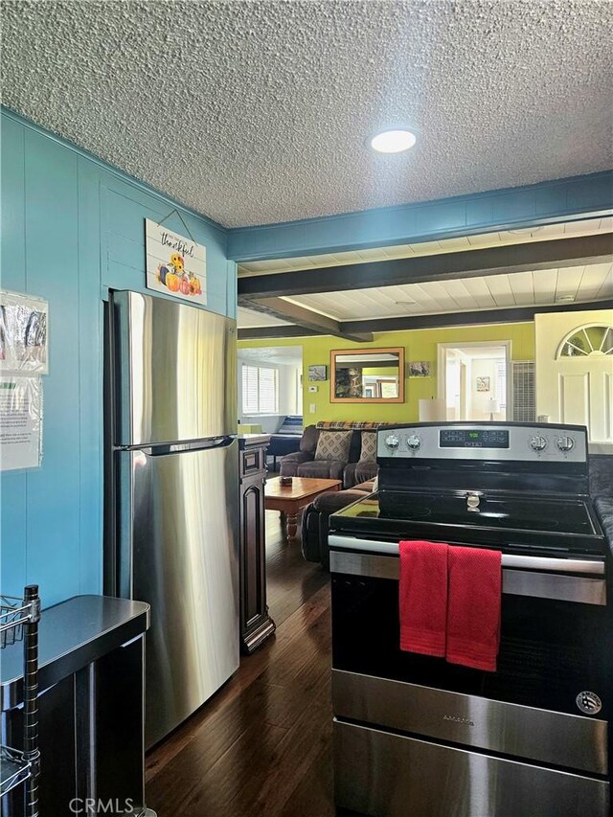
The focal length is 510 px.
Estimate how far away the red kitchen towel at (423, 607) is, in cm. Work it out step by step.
Edge pixels: (422, 540), (422, 655)
Physical size: about 32.2 cm
Size in the image = 655 - 540 = 115 px
Depth = focal length * physical size / size in the image = 510 * 32.2 / 115 = 142.8 cm
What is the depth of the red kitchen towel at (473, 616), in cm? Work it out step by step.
Edge pixels: (475, 548), (472, 669)
Physical size: about 32.8 cm
Size in the image = sqrt((475 - 472)^2 + (669 - 548)^2) = 121 px
Depth = focal length * physical size / size in the image = 510 * 32.8 / 121 = 138.2 cm
